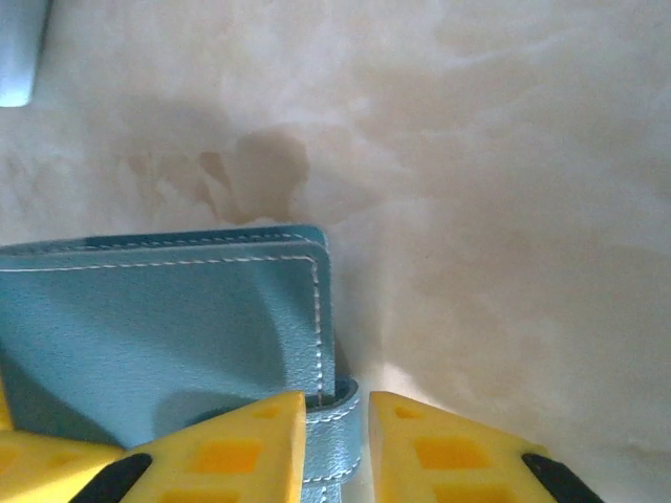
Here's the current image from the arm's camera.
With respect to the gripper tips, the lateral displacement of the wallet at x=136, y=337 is five centimetres to the left.
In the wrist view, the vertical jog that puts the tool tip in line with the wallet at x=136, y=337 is one centimetre up.
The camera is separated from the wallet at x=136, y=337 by ten centimetres.
